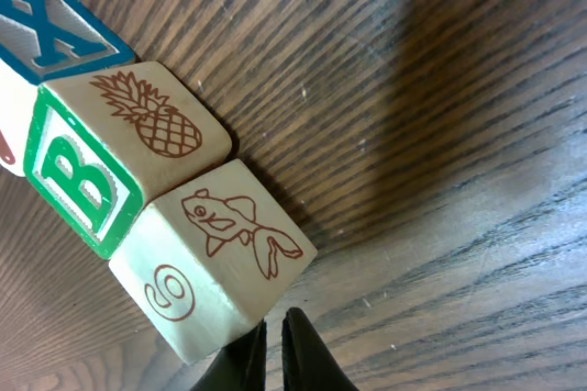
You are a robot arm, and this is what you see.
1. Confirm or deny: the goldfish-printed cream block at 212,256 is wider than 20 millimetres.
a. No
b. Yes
b. Yes
